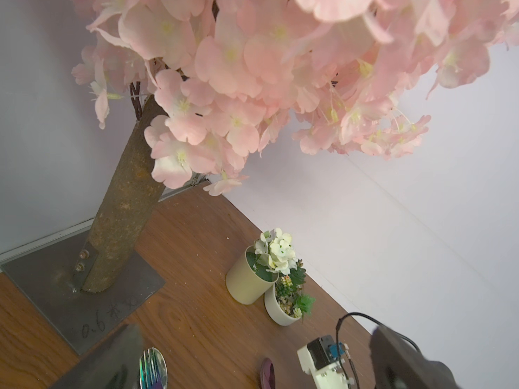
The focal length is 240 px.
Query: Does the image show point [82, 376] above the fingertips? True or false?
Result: False.
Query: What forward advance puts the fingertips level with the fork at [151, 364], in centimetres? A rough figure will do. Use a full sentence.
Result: The fork at [151, 364] lies ahead of the gripper tips, along the gripper axis, by 11 cm.
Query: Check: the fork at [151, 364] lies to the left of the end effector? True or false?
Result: True
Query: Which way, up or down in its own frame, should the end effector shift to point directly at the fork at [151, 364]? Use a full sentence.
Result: To aim directly at the fork at [151, 364], the end effector must shift, in its own frame, down.
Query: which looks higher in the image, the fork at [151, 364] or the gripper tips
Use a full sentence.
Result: In the image, the gripper tips appear higher than the fork at [151, 364].
